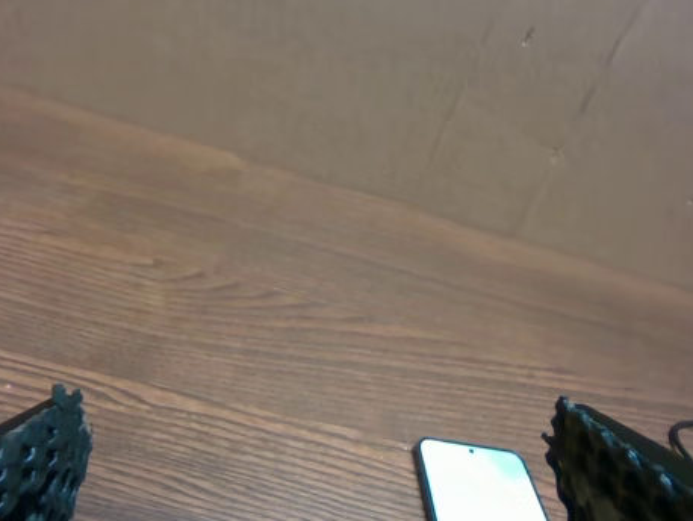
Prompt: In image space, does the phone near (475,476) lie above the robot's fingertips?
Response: No.

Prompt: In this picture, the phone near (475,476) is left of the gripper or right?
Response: Right.

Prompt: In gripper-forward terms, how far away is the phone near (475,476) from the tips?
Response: 13.7 cm.

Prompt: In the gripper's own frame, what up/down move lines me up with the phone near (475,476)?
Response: Down 18.3 cm.

